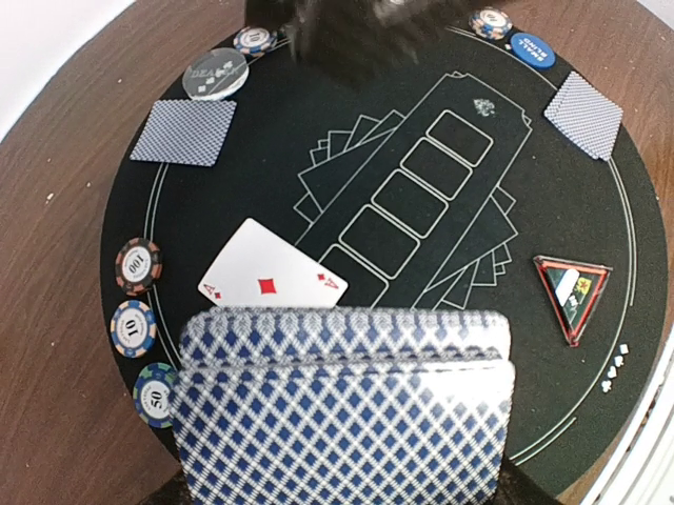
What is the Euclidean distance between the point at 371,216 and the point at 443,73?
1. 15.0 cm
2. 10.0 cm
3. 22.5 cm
1
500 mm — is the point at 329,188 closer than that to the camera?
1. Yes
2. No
1
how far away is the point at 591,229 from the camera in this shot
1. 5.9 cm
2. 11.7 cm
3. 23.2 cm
3
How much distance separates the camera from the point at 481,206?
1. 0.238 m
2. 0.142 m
1
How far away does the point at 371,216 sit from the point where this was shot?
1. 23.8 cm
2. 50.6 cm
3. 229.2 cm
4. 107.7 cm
1
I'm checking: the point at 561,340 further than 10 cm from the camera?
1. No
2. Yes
2
